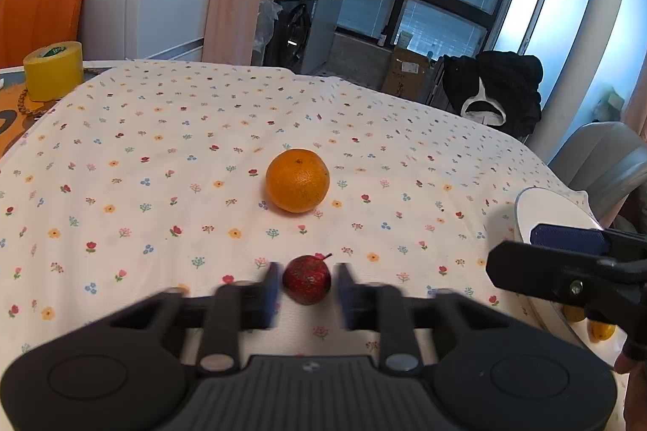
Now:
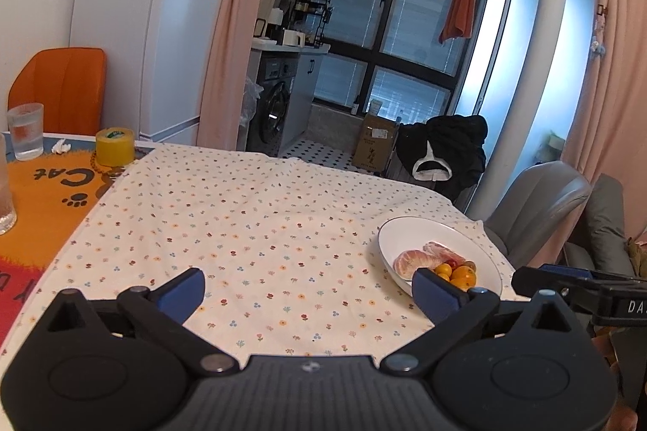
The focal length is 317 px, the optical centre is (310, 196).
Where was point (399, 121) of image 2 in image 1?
[431, 55]
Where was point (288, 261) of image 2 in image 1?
hidden
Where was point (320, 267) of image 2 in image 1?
hidden
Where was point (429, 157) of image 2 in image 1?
[481, 96]
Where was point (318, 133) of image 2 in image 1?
[341, 65]
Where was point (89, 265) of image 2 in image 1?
out of view
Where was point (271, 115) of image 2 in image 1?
[290, 41]
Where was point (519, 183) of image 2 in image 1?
[577, 140]
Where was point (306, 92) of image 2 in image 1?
[329, 20]
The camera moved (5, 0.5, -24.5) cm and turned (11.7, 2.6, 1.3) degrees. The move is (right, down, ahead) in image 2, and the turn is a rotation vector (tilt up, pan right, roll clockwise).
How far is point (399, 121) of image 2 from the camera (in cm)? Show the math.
Same point in image 1: (431, 55)
Lens distortion: too large to triangulate
Estimated depth: about 290.1 cm
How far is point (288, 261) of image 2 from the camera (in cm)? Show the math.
Same point in image 1: hidden, so can't triangulate
Estimated depth: about 40.9 cm
